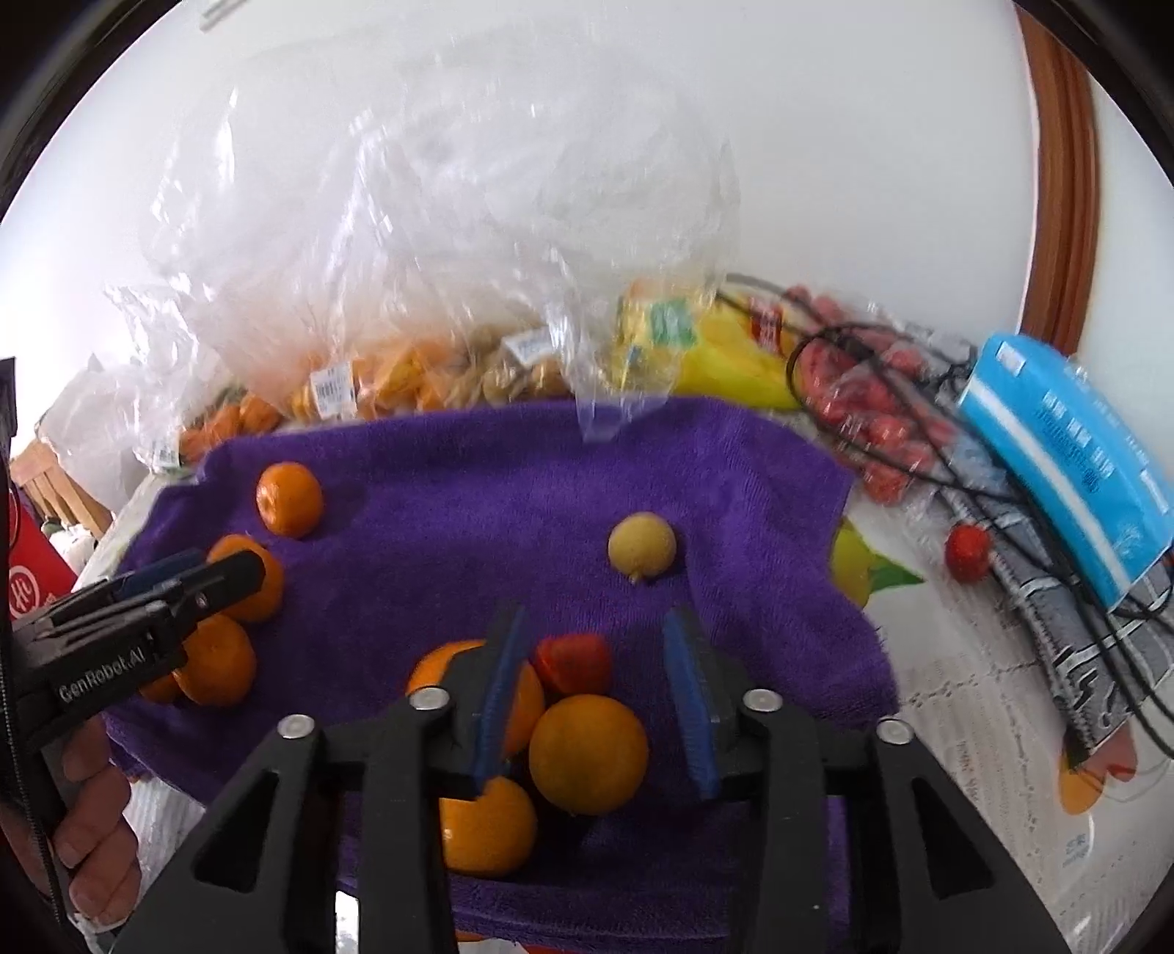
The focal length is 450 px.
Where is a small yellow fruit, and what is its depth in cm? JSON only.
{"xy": [642, 548], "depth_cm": 16.6}
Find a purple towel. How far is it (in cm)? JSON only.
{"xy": [450, 514], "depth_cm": 21.3}
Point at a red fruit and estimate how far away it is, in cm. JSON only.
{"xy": [968, 544], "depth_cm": 14.8}
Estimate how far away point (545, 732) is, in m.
0.11
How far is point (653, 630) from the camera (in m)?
0.16
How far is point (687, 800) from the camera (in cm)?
10.9
